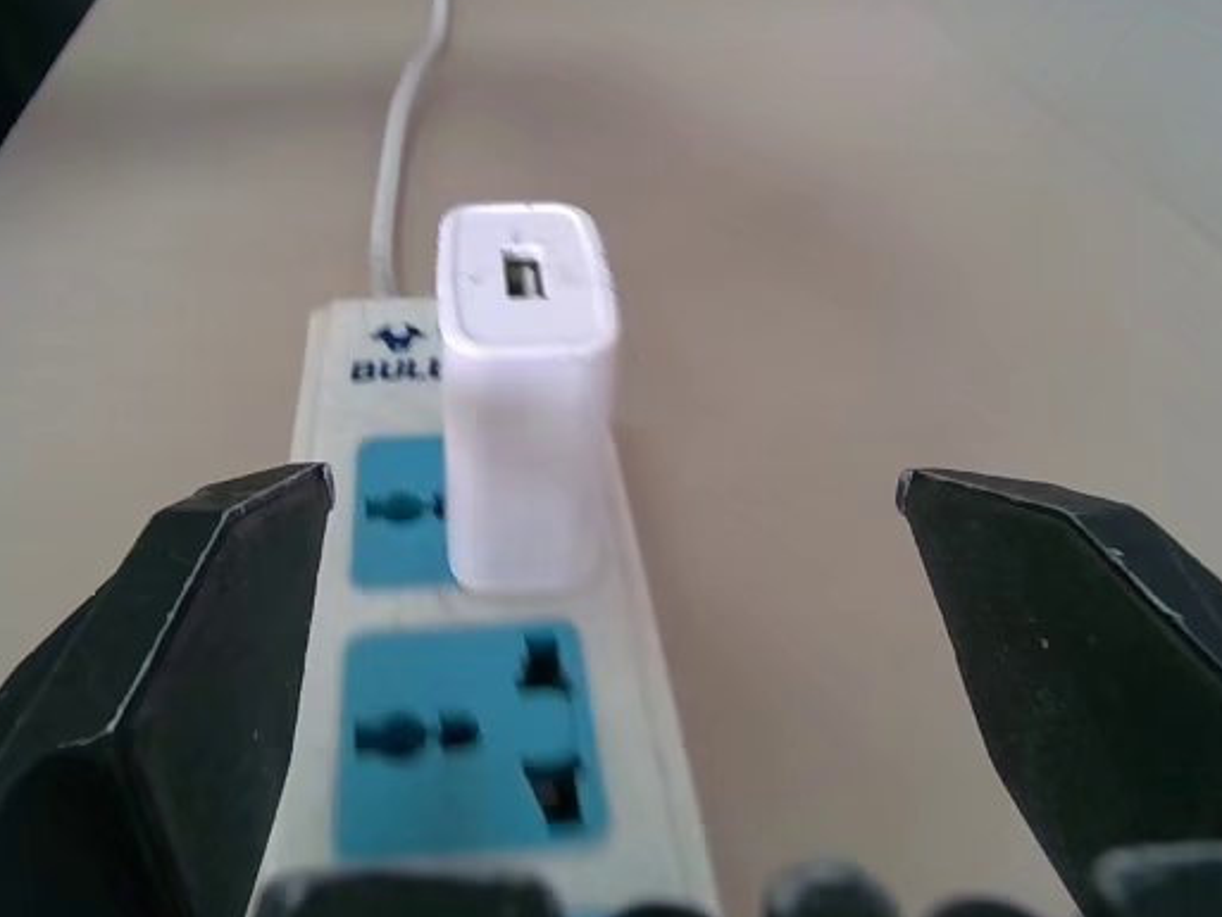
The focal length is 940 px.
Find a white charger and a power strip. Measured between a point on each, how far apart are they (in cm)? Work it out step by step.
White charger: at (522, 275), depth ≈ 15.2 cm
Power strip: at (482, 737), depth ≈ 14.5 cm
Offset in the image plane ≈ 7.3 cm
Depth offset = 15.2 − 14.5 = 0.7 cm
Distance = √(offset in the image plane² + depth offset²) = √(7.3² + 0.7²) = 7.3 cm
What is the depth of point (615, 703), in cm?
15.3
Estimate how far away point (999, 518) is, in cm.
8.4
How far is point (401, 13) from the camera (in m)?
0.450
